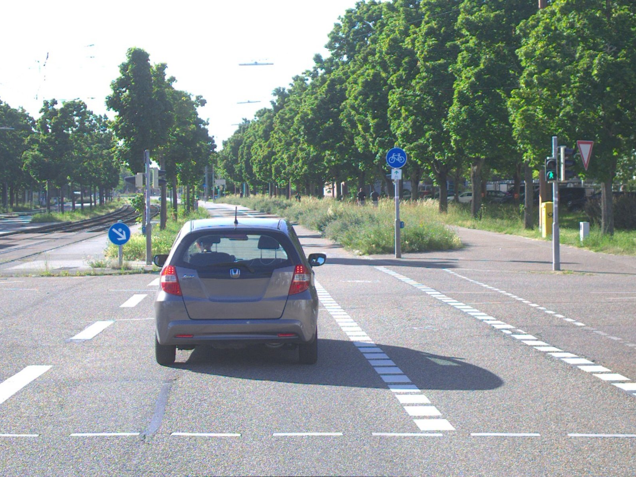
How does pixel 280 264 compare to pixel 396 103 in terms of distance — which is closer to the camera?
pixel 280 264

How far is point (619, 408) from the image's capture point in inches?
445

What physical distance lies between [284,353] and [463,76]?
5104cm

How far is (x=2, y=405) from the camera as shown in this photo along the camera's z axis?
11274 mm

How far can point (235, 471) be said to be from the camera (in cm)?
849

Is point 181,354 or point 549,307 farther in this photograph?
point 549,307

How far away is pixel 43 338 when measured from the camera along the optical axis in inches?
693

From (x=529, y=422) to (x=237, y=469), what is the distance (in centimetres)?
289

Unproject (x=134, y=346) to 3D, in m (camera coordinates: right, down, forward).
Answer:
(-2.20, 1.29, 16.30)

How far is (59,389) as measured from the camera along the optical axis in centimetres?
1237

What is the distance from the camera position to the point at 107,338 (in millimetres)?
17603

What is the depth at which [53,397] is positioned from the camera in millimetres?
11839

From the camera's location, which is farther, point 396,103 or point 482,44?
point 396,103

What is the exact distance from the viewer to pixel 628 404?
37.9ft

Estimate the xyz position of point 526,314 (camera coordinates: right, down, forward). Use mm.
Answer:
(3175, 1152, 20788)

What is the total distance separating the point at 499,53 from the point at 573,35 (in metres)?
13.4

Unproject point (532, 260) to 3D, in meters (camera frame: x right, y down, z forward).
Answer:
(5.81, 0.60, 37.12)

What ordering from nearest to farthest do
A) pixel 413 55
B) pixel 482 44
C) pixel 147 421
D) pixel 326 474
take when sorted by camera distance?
pixel 326 474
pixel 147 421
pixel 482 44
pixel 413 55

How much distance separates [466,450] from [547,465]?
644mm

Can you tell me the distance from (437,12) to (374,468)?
58.7 meters

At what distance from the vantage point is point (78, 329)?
18818mm

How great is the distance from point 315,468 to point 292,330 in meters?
4.64

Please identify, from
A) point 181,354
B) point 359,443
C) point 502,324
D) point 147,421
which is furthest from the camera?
point 502,324
